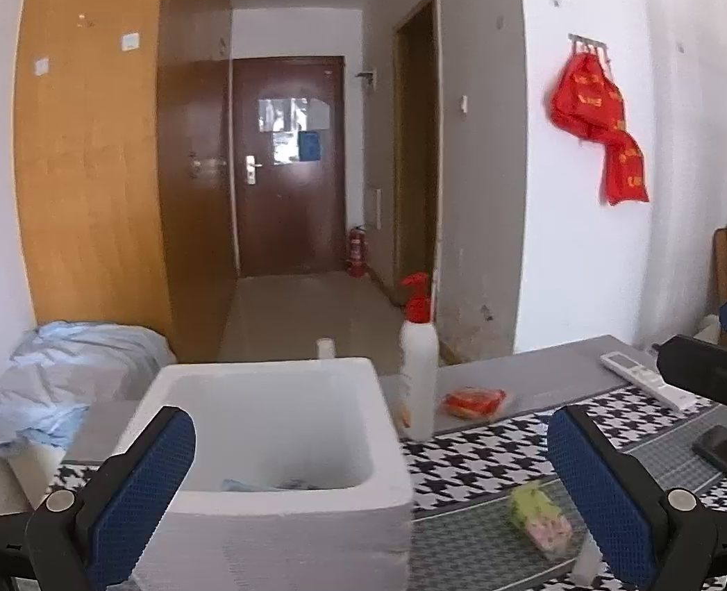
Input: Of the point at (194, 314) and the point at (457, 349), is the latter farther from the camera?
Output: Yes.
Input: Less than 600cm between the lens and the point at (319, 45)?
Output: Yes.
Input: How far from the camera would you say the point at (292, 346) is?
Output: 250cm.
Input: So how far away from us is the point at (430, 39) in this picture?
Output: 228cm.
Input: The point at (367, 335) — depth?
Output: 266cm.
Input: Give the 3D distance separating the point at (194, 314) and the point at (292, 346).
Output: 83cm.
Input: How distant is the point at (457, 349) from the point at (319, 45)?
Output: 298cm.
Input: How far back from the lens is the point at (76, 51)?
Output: 103cm.
